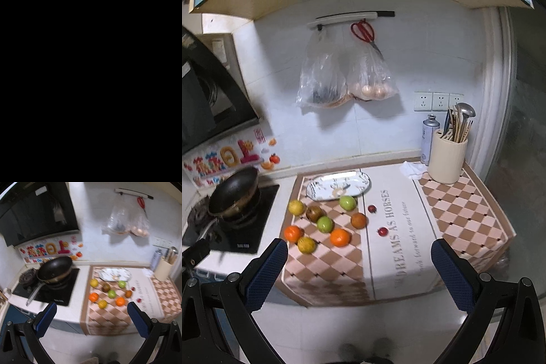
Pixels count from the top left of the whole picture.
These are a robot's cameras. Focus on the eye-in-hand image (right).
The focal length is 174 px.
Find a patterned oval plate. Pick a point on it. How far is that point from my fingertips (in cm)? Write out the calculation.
Where the fingertips would meet: pixel (360, 237), depth ≈ 12.9 cm
Patterned oval plate: pixel (338, 185), depth ≈ 75.8 cm
Forward = object depth - fingertip depth = 75.8 - 12.9 = 62.9 cm
Right of the fingertips ≈ -9.3 cm
Down from the fingertips ≈ -5.5 cm
Distance = √(forward² + right² + down²) = √(62.9² + (-9.3)² + (-5.5)²) = 63.8 cm
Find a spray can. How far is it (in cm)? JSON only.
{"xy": [429, 137], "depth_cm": 69.8}
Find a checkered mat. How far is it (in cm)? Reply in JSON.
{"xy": [332, 263], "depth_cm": 50.2}
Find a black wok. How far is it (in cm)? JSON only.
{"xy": [234, 190], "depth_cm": 72.2}
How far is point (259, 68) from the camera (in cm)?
49.3
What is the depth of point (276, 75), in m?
0.533
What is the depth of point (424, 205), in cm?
62.8
